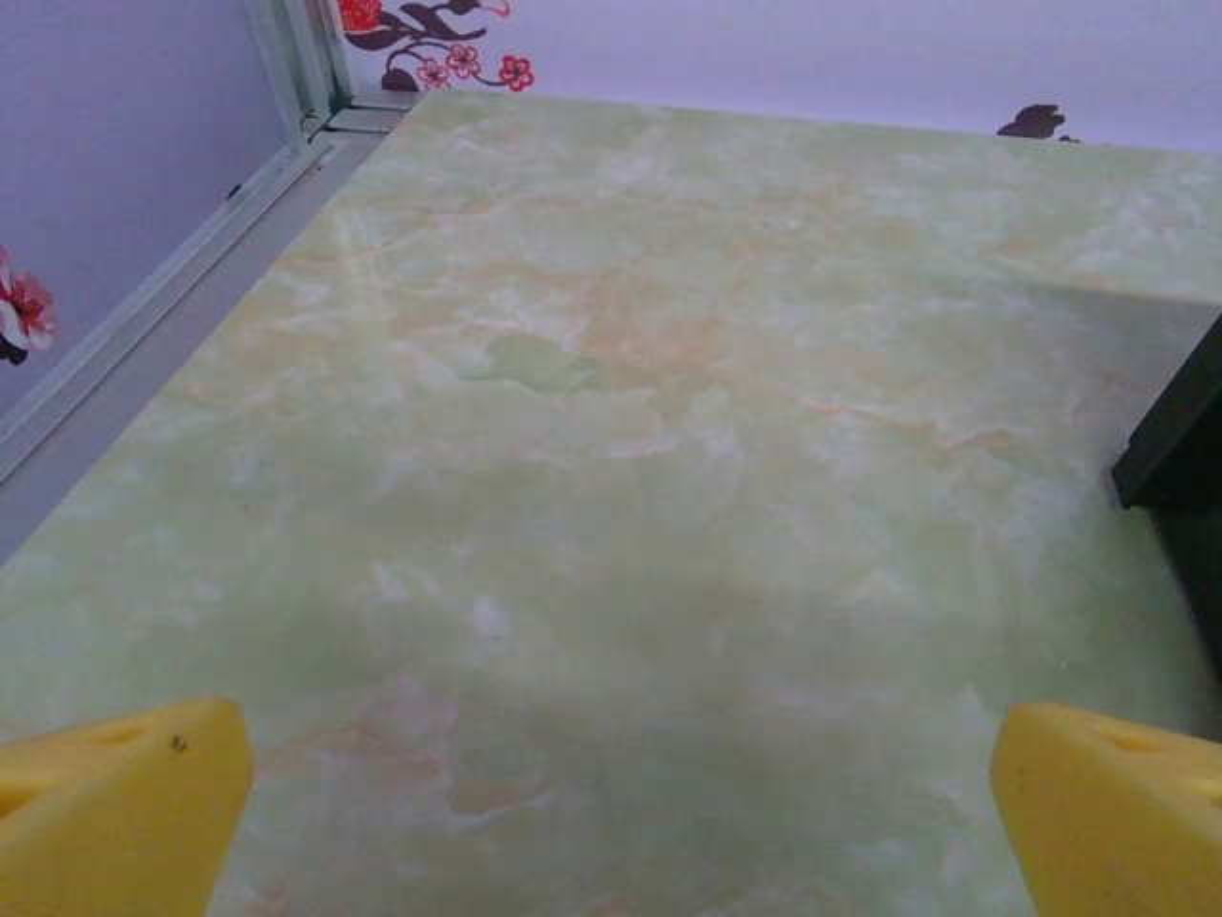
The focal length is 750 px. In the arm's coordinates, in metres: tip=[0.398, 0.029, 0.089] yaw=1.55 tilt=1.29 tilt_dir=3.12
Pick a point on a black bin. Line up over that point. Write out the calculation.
Black bin: at (1175, 430)
Going straight down, the gripper lands at: (615, 870)
Offset right in the picture ~ 0.140 m
Offset up in the picture ~ 0.094 m
Picture right, in the arm's axes = (cos(yaw), sin(yaw)) = (cos(1.55), sin(1.55)) = (0.021, 1.000)
Picture up, in the arm's axes = (-sin(yaw), cos(yaw)) = (-1.000, 0.021)
Move = offset right * picture right + offset up * picture up = 0.140 * (0.021, 1.000) + 0.094 * (-1.000, 0.021) = (-0.091, 0.142) m
New position = tip + move = (0.398, 0.029) + (-0.091, 0.142) = (0.307, 0.171) m
Length of the move = sqrt((-0.091)**2 + 0.142**2) = 0.169 m
Lined up before moving (within 0.02 m)? 0.169 >= 0.02, so no
